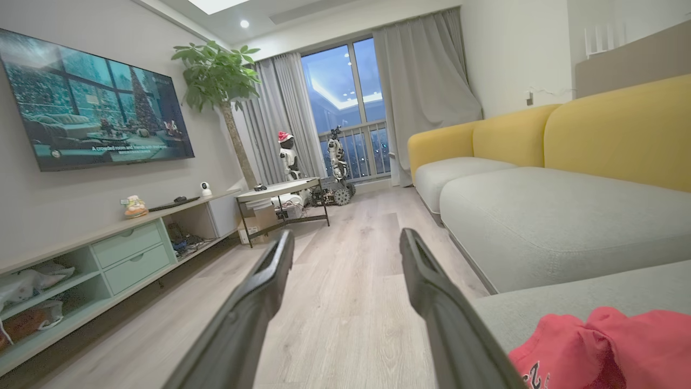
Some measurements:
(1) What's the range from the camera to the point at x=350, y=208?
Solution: Depth: 296.0 cm.
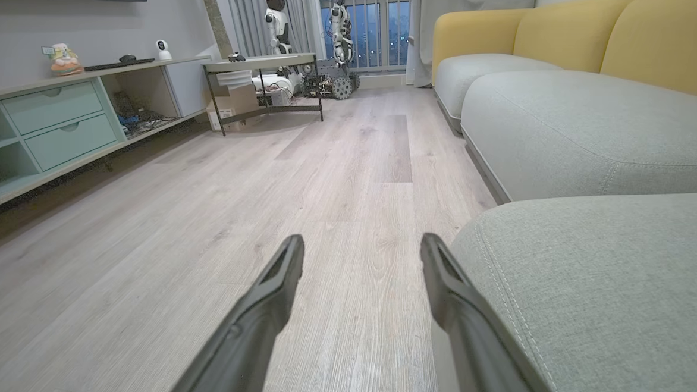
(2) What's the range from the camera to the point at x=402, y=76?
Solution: Depth: 329.0 cm.
